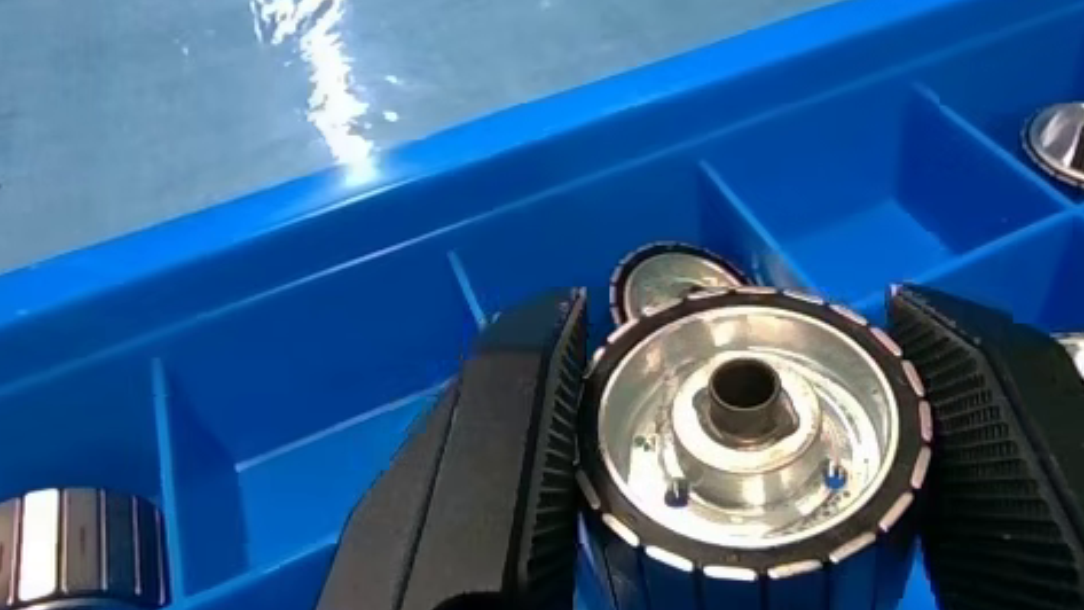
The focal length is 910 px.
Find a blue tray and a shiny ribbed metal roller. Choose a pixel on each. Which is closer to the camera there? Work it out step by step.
Blue tray: at (225, 363), depth ≈ 16.2 cm
Shiny ribbed metal roller: at (755, 425), depth ≈ 8.0 cm
Depths: 8.0 < 16.2
Answer: shiny ribbed metal roller
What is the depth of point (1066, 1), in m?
0.21
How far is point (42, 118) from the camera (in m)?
0.32
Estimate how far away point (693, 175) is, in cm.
18.7
